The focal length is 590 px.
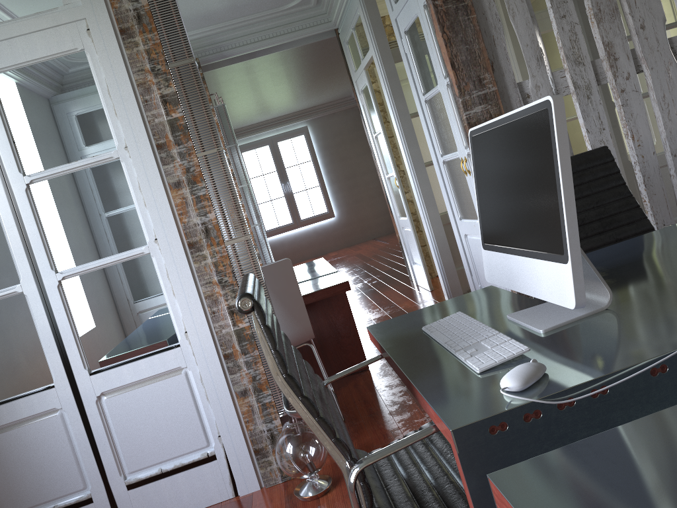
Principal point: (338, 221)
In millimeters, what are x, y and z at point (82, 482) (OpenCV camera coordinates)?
(-1109, 1130, 2534)

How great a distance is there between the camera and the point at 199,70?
558cm

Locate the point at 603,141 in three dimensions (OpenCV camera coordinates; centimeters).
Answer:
(122, -37, 269)

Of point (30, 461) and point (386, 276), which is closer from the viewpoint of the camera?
point (30, 461)

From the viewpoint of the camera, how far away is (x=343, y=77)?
9985 millimetres

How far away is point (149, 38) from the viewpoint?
2506 millimetres

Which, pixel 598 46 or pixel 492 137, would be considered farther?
pixel 598 46

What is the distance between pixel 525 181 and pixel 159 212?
5.67ft

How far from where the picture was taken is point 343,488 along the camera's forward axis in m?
2.39

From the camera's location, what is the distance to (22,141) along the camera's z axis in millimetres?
2490

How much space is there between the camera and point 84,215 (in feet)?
8.28

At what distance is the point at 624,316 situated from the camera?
1229 mm

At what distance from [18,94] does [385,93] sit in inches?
120

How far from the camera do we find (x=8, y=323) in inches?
98.2

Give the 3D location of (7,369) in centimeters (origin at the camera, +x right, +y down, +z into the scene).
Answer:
(-141, 63, 250)

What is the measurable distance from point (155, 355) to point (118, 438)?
0.40 meters

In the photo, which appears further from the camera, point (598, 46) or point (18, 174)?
point (598, 46)

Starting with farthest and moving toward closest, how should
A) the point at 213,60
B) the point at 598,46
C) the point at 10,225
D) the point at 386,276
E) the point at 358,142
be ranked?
1. the point at 358,142
2. the point at 386,276
3. the point at 213,60
4. the point at 598,46
5. the point at 10,225

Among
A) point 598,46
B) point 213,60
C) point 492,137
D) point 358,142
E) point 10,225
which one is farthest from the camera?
point 358,142

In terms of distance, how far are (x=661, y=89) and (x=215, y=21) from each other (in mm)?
3969

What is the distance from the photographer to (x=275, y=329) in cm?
135

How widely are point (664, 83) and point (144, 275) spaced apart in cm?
253

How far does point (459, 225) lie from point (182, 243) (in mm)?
2142
